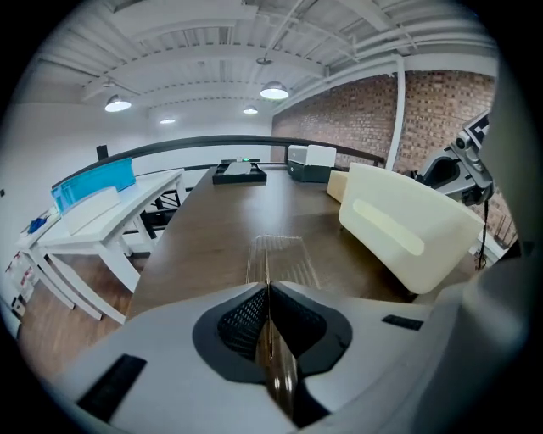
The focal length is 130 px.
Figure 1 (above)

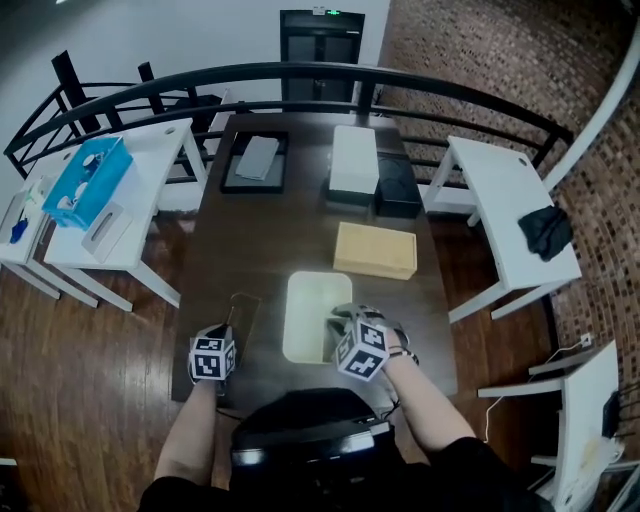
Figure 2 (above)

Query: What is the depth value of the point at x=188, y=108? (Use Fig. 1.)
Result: 3.62 m
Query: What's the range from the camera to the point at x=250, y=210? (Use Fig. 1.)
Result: 0.31 m
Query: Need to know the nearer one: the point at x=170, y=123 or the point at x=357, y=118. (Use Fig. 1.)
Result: The point at x=357, y=118
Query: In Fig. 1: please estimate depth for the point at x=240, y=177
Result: 0.50 m
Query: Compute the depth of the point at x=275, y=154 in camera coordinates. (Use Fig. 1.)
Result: 5.67 m
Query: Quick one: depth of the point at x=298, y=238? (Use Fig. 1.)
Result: 0.23 m
